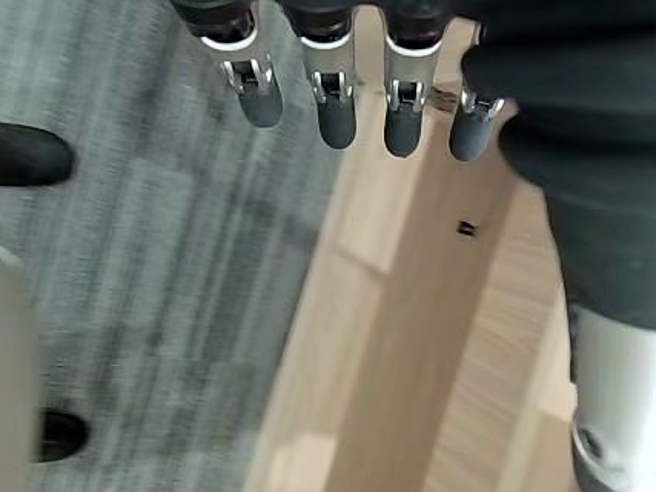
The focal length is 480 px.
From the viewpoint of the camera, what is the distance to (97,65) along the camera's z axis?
0.59 meters

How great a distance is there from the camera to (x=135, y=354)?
675mm

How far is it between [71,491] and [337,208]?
523mm

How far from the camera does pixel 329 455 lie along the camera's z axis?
77.4 centimetres

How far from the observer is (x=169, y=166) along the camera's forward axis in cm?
64.8

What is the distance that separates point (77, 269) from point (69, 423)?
19.5 centimetres

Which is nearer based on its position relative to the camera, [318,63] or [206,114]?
[318,63]

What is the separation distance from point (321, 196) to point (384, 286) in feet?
0.57

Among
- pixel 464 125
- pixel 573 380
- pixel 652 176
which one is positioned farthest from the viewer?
pixel 464 125

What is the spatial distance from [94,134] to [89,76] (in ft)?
0.21

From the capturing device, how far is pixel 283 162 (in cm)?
71.7

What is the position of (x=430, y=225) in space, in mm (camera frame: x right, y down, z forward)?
(170, -35, 782)

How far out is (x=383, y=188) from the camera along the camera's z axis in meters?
0.73

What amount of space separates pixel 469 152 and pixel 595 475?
122mm

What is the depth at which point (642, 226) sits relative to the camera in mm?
50

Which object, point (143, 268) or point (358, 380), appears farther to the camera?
point (358, 380)

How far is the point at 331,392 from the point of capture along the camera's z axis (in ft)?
2.49

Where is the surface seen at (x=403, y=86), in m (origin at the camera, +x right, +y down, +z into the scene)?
(0.027, -0.055, 0.169)

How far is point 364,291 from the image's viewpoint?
75.2 centimetres

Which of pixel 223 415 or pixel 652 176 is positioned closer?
pixel 652 176

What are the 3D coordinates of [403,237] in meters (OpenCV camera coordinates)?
(0.122, -0.014, 0.765)

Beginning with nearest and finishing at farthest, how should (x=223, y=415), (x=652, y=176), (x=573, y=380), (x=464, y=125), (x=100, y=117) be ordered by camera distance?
(x=652, y=176) → (x=573, y=380) → (x=464, y=125) → (x=100, y=117) → (x=223, y=415)

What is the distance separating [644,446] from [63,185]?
2.126ft
